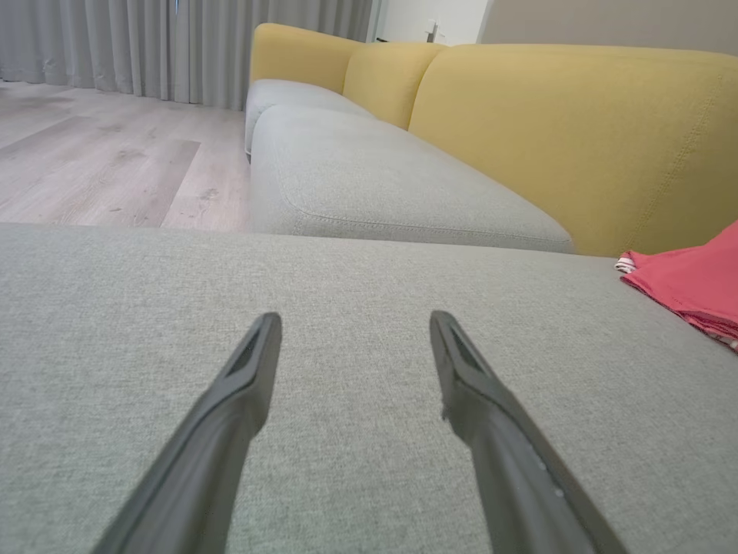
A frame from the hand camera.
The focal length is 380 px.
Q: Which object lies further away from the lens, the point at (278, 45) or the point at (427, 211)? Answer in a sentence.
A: When the point at (278, 45) and the point at (427, 211) are compared by camera distance, the farther is the point at (278, 45).
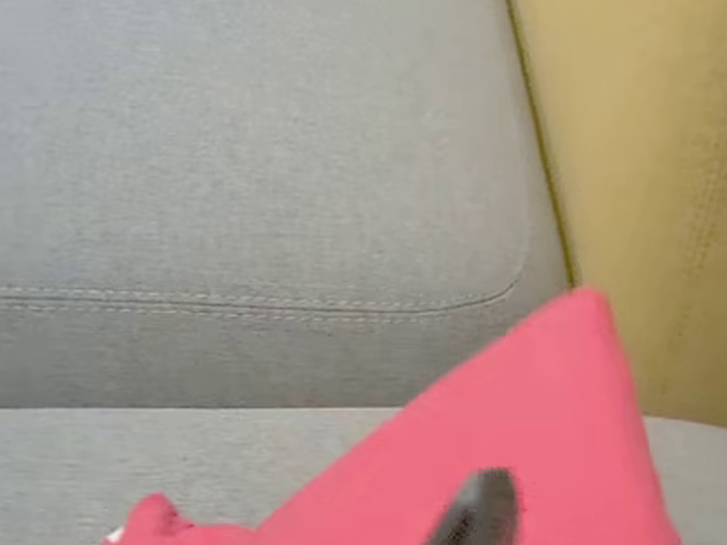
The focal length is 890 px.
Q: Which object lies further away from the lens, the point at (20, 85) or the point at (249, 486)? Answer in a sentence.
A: When the point at (20, 85) and the point at (249, 486) are compared by camera distance, the farther is the point at (20, 85).
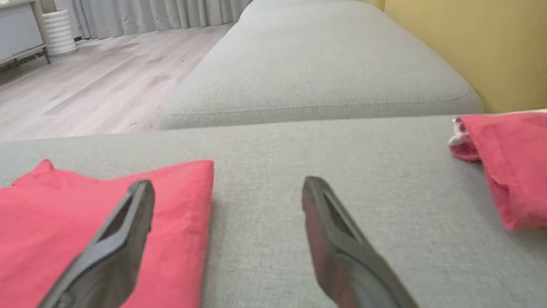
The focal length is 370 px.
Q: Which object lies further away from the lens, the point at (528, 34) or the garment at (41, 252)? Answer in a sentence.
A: When the point at (528, 34) and the garment at (41, 252) are compared by camera distance, the farther is the point at (528, 34).
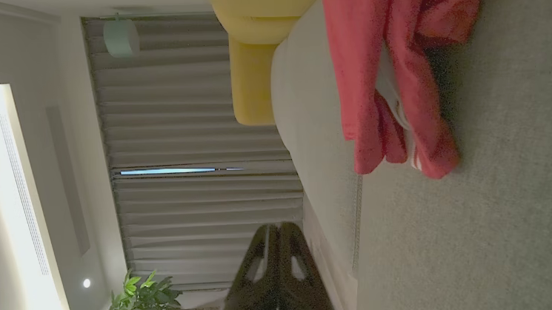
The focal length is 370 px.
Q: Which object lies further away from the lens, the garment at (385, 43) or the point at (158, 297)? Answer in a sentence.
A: When the garment at (385, 43) and the point at (158, 297) are compared by camera distance, the farther is the point at (158, 297).
